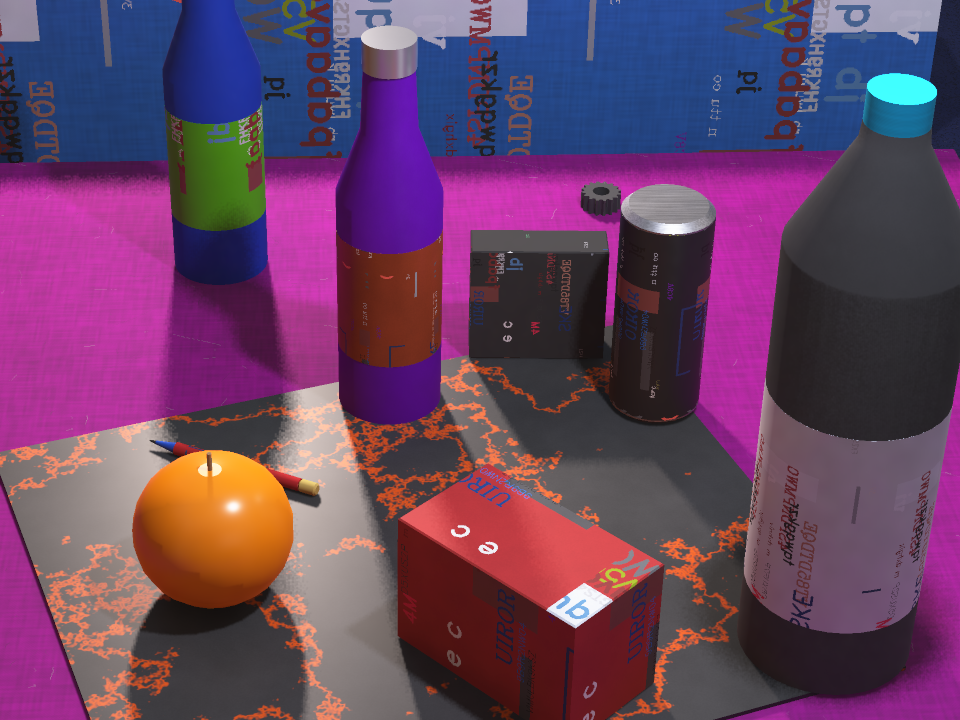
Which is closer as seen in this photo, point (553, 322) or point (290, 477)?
point (290, 477)

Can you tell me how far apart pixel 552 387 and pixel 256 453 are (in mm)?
184

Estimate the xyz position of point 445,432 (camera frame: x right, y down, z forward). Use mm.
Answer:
(-20, 42, 1254)

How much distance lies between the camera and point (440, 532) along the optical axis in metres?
1.053

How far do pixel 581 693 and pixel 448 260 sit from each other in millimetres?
454

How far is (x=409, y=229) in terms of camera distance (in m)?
1.189

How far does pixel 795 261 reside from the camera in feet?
3.177

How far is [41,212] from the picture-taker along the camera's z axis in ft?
4.782

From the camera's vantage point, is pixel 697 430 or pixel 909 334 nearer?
pixel 909 334

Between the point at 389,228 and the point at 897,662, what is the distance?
0.355 m

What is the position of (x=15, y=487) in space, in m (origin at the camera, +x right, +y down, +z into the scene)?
(-0.257, 0.070, 1.201)

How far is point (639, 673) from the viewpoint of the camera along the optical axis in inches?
41.89

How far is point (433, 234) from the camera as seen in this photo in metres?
1.203

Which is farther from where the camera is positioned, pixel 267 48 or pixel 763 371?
pixel 267 48

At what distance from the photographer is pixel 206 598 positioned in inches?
42.90

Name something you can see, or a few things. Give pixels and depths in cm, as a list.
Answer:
- bottle (389, 245): 119.2 cm

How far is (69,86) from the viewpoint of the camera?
1.611 m

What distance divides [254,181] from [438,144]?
324mm
